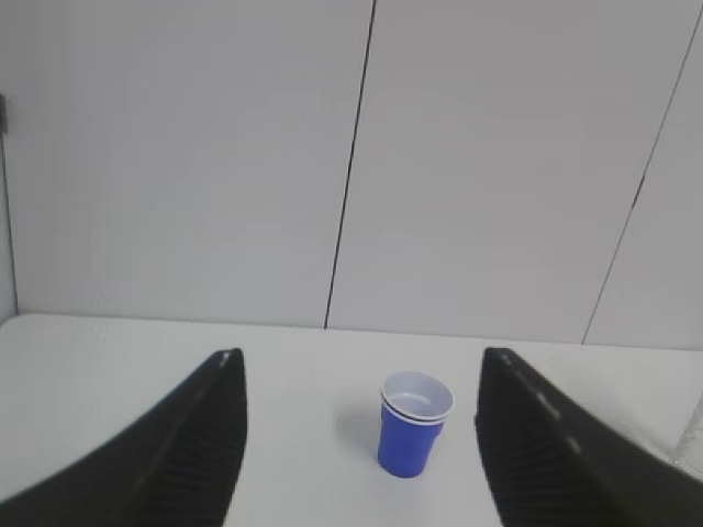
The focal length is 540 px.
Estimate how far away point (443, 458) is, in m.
0.576
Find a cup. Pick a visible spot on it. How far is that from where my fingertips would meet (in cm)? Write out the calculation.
Where the fingertips would meet: at (362, 388), depth ~ 12.0 cm
Cup: at (415, 401), depth ~ 56.5 cm
Ahead = object depth - fingertip depth = 56.5 - 12.0 = 44.5 cm
Right of the fingertips ~ 6.4 cm
Down from the fingertips ~ 13.0 cm
Total distance = sqrt(ahead**2 + right**2 + down**2) = sqrt(44.5**2 + 6.4**2 + 13.0**2) = 46.8 cm
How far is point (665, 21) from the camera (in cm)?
65.1
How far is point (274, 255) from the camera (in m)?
0.725
